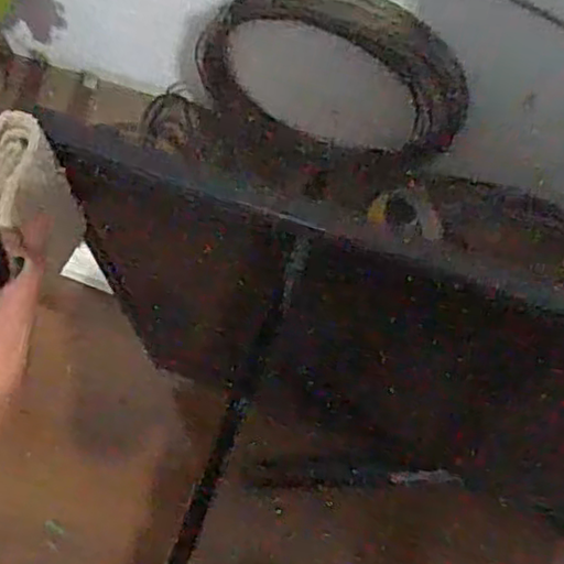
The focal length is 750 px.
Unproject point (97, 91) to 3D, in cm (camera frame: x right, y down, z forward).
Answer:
(-22.4, -22.7, 91.0)

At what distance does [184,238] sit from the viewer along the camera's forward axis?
80.4cm

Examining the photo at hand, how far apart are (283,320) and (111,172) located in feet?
0.81

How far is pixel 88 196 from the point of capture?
0.74 metres

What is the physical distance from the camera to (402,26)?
2.231 ft

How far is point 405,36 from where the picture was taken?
687 millimetres

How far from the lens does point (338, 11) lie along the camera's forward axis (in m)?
0.70

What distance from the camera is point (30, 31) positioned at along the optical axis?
2.846 ft

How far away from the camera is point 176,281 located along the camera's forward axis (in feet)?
2.65

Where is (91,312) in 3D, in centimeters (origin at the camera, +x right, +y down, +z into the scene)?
(-19.8, 3.3, 77.0)

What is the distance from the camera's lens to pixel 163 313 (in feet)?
2.64

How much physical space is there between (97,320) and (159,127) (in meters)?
0.25

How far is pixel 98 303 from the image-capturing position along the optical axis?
77.2 centimetres

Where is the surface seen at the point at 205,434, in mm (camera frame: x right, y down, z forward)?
(-83, 164, 788)
